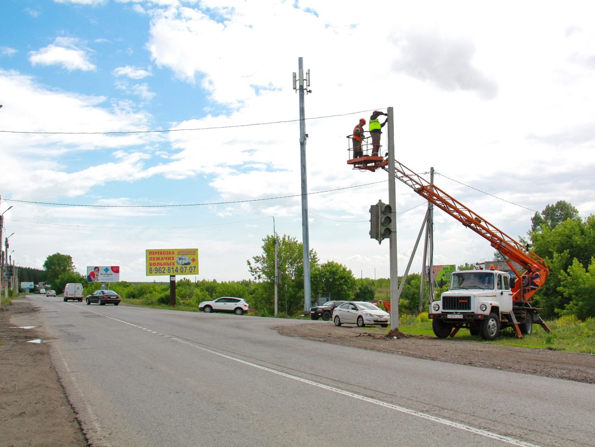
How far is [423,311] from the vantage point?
35.1 meters

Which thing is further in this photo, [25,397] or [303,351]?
[303,351]

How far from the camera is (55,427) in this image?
6.39 metres

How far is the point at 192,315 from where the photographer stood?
35.4 meters

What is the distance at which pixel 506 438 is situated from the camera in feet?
17.8

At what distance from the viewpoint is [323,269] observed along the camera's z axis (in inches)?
2637

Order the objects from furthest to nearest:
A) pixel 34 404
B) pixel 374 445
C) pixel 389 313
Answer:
pixel 389 313, pixel 34 404, pixel 374 445

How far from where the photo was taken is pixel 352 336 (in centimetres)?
1827

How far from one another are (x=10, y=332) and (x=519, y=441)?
2089 centimetres

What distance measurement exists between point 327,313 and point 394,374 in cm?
2709

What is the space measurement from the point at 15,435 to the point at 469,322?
14630 millimetres

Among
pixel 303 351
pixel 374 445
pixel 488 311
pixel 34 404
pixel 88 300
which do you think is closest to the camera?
pixel 374 445

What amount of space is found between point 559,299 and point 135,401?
31.3 meters

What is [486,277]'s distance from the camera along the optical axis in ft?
59.8

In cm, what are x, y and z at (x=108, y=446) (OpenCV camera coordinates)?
(-203, 238, 556)

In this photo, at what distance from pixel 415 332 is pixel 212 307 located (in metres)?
28.2

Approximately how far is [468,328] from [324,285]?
160 ft

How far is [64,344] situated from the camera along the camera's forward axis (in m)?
16.3

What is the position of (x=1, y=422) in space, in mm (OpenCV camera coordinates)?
(-3749, 2512, 6571)

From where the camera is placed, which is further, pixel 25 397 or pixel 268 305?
pixel 268 305

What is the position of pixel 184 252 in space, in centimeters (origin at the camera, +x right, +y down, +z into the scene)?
(-1438, 372, 6581)

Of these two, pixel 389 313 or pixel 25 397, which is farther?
pixel 389 313

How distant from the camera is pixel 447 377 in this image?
369 inches
